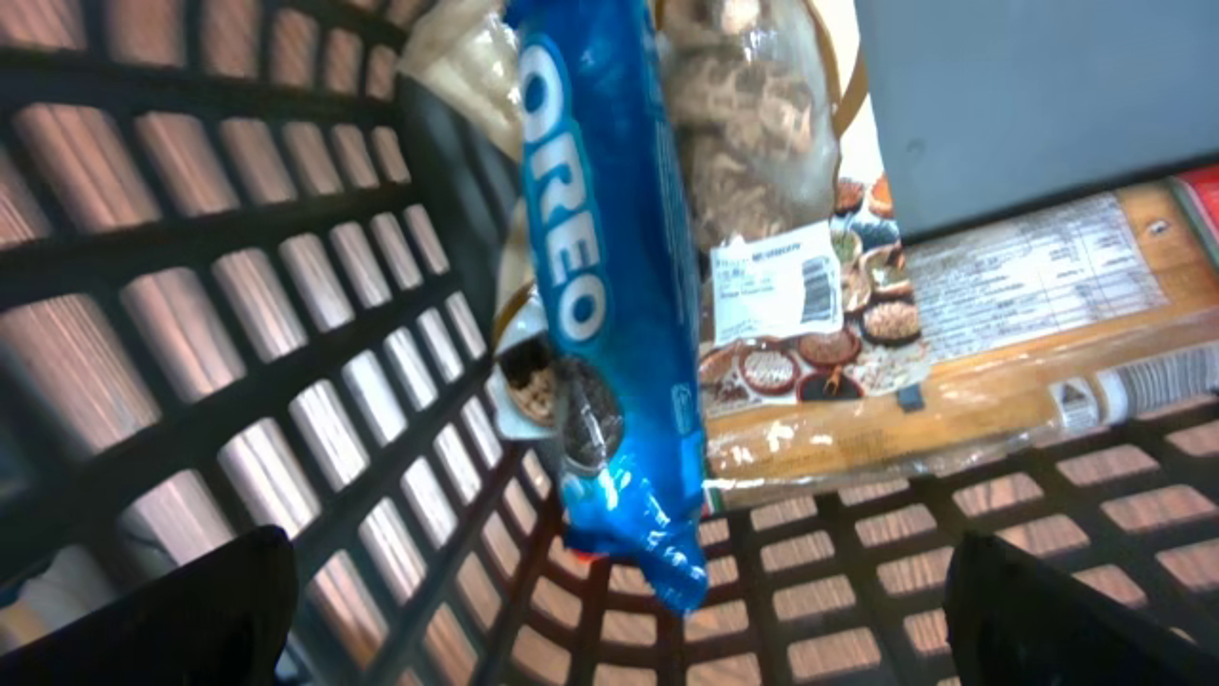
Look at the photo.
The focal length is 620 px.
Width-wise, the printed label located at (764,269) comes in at 4.5 cm.
